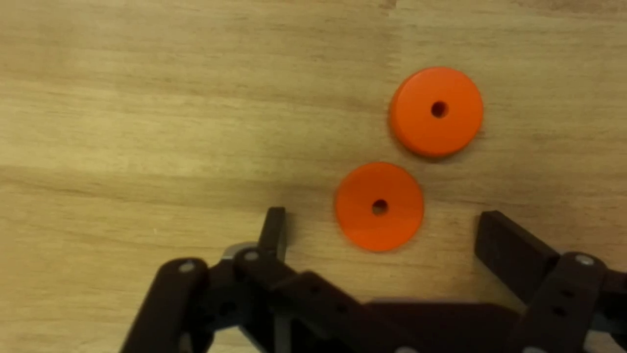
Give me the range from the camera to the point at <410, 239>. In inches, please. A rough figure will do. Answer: About 6 in.
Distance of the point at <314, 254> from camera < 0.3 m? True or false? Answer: True.
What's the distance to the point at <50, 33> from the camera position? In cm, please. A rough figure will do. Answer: About 16 cm.
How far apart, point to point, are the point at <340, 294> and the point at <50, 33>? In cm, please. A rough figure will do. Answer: About 17 cm.
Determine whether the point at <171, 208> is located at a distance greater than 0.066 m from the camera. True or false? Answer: True.
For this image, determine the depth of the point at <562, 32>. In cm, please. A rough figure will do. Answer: About 15 cm.
